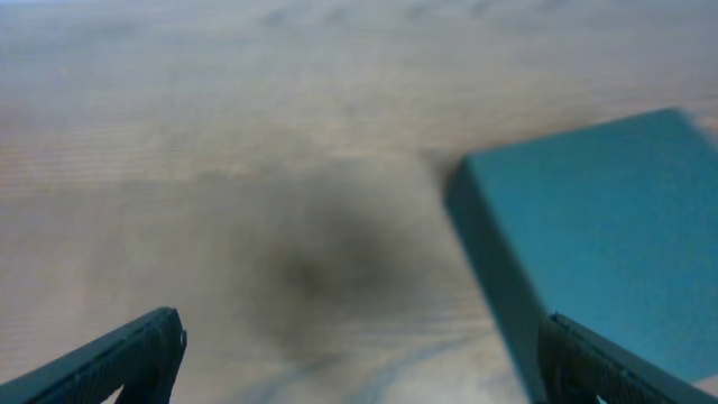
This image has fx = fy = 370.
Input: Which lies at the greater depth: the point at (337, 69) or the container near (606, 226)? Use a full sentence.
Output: Comparing how far the point at (337, 69) and the container near (606, 226) are from the camera, the farther is the point at (337, 69).
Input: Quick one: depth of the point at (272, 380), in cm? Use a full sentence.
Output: In this image, the depth of the point at (272, 380) is roughly 27.3 cm.
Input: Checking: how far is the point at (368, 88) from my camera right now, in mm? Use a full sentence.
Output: Looking through the camera, the point at (368, 88) is about 431 mm away.
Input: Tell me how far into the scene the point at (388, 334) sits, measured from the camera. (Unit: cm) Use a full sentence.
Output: Along the camera's viewing axis, the point at (388, 334) is 29.1 cm out.
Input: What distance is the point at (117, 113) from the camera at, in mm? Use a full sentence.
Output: Looking through the camera, the point at (117, 113) is about 405 mm away.
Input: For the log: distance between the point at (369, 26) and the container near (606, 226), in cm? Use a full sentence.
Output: Measured in 3D, the distance from the point at (369, 26) to the container near (606, 226) is 38.5 cm.
